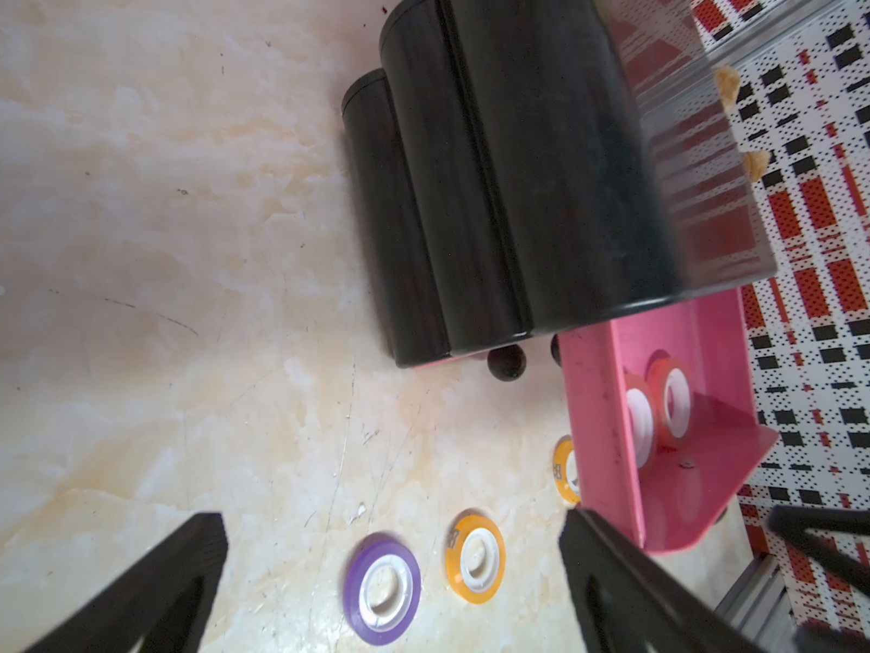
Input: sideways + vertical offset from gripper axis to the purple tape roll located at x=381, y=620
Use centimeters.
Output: Go 0.6 centimeters to the left and 17.1 centimeters down.
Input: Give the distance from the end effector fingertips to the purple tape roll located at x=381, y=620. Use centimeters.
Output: 18.2 centimeters in a straight line.
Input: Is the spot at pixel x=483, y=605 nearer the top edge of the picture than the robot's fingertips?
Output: No.
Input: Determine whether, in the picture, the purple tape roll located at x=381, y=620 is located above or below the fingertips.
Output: In the picture, the purple tape roll located at x=381, y=620 is below the fingertips.
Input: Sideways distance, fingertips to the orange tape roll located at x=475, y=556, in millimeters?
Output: From here, 66 millimeters to the right.
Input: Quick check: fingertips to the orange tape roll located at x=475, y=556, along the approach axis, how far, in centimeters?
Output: 11.3 centimeters forward.
